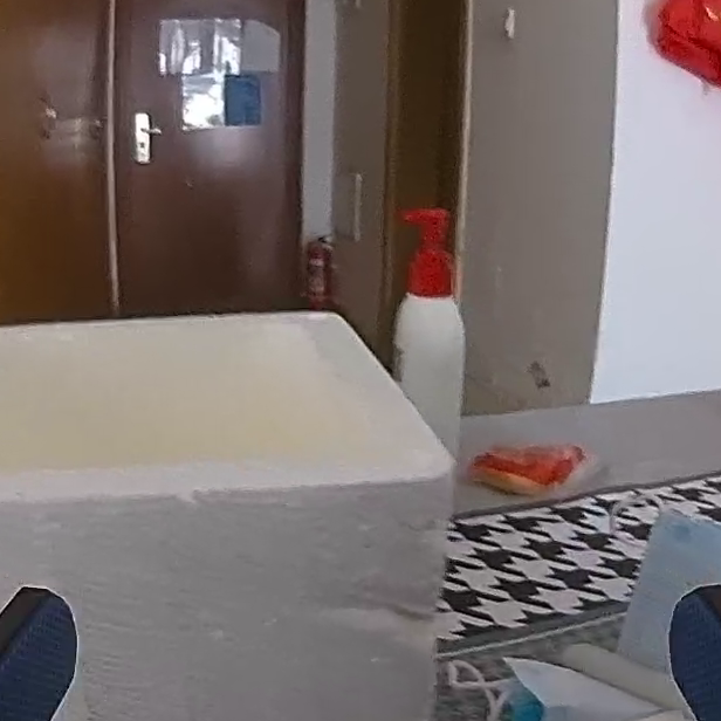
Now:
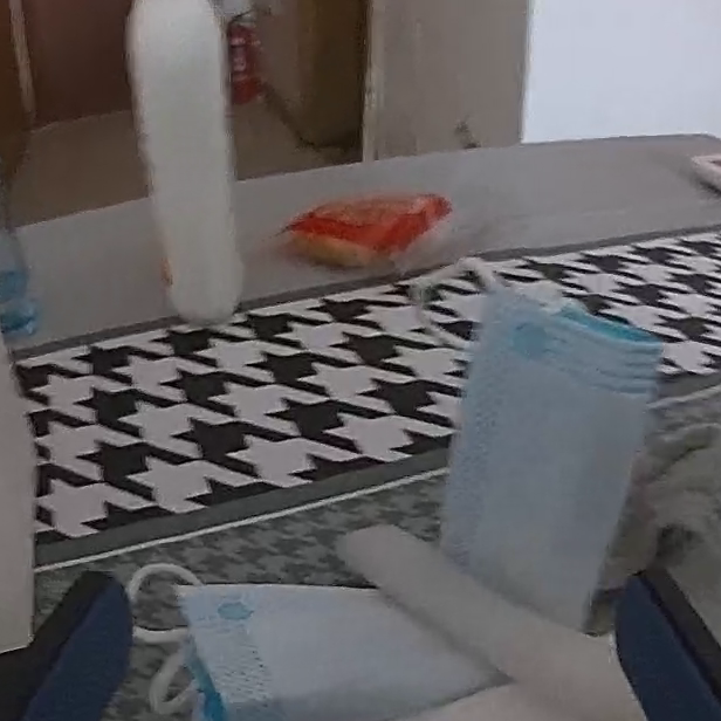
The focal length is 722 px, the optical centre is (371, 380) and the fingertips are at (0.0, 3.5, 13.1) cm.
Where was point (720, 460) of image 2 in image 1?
out of view
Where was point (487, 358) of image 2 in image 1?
[657, 541]
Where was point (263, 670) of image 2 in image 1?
[555, 693]
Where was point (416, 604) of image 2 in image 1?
[608, 679]
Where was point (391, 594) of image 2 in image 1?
[593, 675]
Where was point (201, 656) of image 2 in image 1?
[523, 684]
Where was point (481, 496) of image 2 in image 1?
[647, 619]
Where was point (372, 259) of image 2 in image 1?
[539, 490]
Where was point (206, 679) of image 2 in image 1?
[528, 696]
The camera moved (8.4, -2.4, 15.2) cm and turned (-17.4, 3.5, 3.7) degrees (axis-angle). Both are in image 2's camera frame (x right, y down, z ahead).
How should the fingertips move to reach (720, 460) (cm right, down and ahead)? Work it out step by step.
Same point in image 1: out of view, so can't triangulate
Depth ≈ 17.7 cm
Right of the camera ≈ 9.4 cm
Down from the camera ≈ 2.1 cm
Offset = (right, down, depth) - fingertips = (9.4, 2.1, 17.7) - (0.0, 3.5, 13.1) = (9.4, -1.4, 4.6) cm
Would the fingertips close on that exact spot? no
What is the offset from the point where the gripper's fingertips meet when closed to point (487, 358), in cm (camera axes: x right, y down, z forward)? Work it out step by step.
Same point in image 1: (657, 541)
Lens distortion: too large to triangulate
Depth ≈ 16.2 cm
Right of the camera = (x - centre x) · depth / focal length = (487 - 371) · 16.2 / 722 = 2.6 cm
Down from the camera = (y - centre y) · depth / focal length = (358 - 380) · 16.2 / 722 = -0.5 cm
Offset = (right, down, depth) - fingertips = (2.6, -0.5, 16.2) - (0.0, 3.5, 13.1) = (2.6, -4.0, 3.1) cm
Would the fingertips close on that exact spot? no
